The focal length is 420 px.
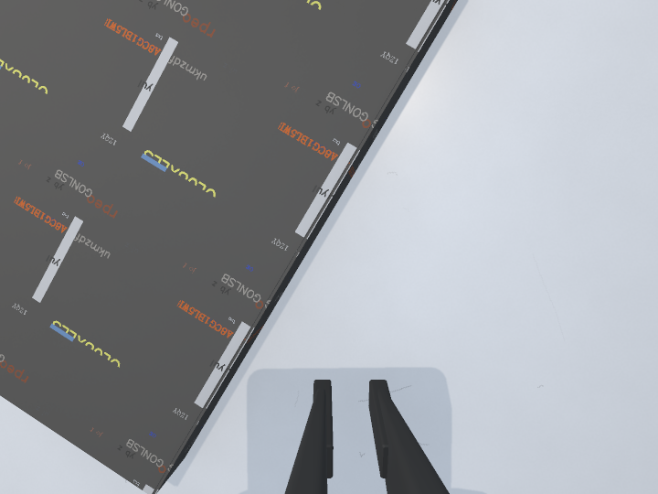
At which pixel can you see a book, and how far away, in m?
[173,195], 0.142 m

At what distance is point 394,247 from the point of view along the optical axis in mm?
161

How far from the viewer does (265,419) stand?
0.556ft

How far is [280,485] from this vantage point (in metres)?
0.17

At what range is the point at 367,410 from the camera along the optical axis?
0.542 ft

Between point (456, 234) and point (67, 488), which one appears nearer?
point (456, 234)

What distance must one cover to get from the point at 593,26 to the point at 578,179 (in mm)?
54

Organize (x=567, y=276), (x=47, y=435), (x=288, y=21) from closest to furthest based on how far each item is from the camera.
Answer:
(x=288, y=21) < (x=567, y=276) < (x=47, y=435)

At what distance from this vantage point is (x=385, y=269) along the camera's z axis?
161 millimetres

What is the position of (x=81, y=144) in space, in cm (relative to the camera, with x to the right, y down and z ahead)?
(-8.4, -3.5, 14.4)

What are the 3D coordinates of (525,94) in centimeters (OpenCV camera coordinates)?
(7.1, -5.5, 15.3)

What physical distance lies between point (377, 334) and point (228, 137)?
90mm

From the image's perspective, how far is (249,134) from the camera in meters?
0.14

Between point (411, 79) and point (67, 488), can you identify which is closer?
point (411, 79)

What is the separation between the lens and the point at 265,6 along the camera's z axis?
13.5 cm

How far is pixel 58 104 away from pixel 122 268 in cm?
6.0

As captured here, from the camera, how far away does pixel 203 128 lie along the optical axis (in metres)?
0.14

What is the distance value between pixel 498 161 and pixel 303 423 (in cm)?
12.5
